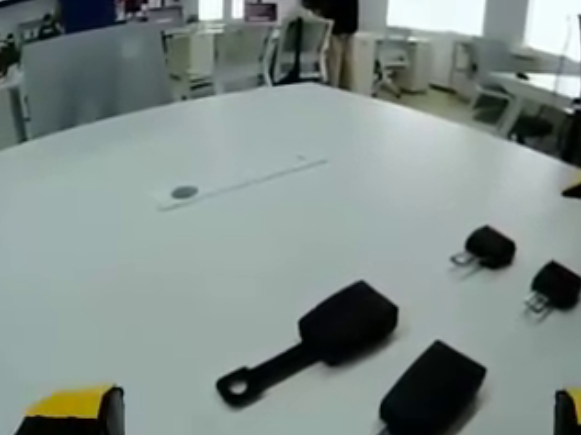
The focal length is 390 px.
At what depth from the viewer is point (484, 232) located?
40.4 cm

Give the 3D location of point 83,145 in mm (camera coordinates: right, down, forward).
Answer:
(-454, -150, 752)

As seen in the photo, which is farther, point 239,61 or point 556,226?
point 239,61

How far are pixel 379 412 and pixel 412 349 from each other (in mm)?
78

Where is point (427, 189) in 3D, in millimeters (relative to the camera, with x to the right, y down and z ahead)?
(206, -41, 559)

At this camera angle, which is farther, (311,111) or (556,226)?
(311,111)

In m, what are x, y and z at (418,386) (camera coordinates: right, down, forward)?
(0.084, 0.117, 0.238)

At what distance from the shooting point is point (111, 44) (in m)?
0.96

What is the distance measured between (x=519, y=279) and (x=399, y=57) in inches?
197.05

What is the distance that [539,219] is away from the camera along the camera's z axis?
0.48 meters

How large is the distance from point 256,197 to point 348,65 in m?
3.22

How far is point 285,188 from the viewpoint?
56.4cm

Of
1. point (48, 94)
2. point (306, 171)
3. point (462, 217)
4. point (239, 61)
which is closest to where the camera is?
point (462, 217)

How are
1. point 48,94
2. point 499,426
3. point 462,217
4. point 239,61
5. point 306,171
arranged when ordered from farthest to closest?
1. point 239,61
2. point 48,94
3. point 306,171
4. point 462,217
5. point 499,426

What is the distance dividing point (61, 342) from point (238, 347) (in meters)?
0.17

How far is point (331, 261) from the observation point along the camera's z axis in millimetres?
410

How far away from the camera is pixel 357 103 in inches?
40.85

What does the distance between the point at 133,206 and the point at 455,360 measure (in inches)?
17.71

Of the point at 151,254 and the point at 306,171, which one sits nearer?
the point at 151,254

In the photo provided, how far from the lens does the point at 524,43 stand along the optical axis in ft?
12.34

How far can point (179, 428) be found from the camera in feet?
0.79

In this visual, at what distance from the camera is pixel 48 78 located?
88.4 centimetres

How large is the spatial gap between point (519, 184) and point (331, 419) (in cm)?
53.0
